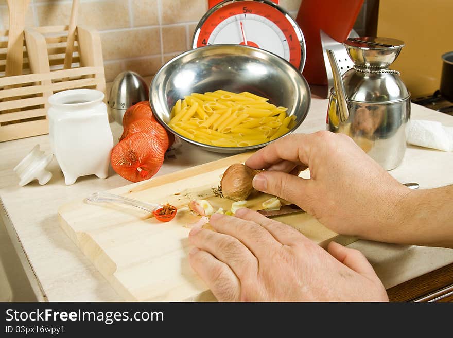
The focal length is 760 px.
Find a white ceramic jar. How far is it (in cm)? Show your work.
Pixel: (80, 133)
Edges: (74, 89), (86, 174)
Apparent size = √((86 - 74)² + (174 - 89)²) = 86 px
Physical size ≈ 11.6 cm
Depth = focal length × physical size / apparent size = 760 × 11.6 / 86 = 102.5 cm
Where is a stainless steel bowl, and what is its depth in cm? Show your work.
Pixel: (231, 78)
Edges: (151, 83), (307, 83)
Apparent size = 307 - 151 = 156 px
Physical size ≈ 24.9 cm
Depth = focal length × physical size / apparent size = 760 × 24.9 / 156 = 121.3 cm
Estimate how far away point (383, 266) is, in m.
0.89
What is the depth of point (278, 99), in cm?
120.0
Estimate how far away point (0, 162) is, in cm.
110.8
